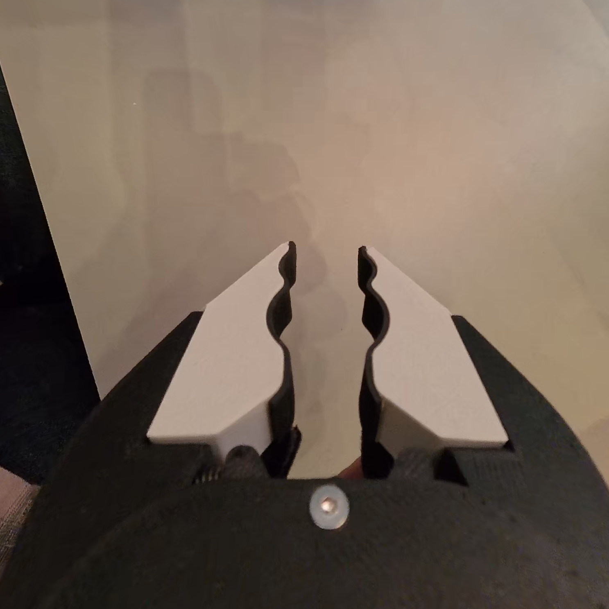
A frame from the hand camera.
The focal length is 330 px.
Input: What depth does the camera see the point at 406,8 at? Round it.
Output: about 10 in
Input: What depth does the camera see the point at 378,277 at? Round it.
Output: about 4 in
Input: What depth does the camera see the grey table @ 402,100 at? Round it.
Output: about 10 in
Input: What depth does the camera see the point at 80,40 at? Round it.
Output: about 9 in
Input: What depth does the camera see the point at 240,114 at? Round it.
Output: about 9 in
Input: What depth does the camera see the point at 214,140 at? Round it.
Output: about 9 in
